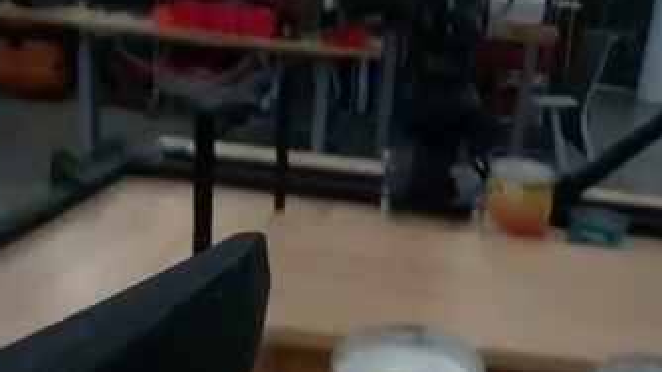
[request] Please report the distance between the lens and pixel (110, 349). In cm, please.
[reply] roughly 7.0 cm
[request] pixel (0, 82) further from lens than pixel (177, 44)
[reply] yes
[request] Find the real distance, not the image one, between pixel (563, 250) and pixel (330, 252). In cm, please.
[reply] roughly 21.2 cm
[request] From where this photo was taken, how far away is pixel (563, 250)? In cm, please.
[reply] roughly 55.9 cm
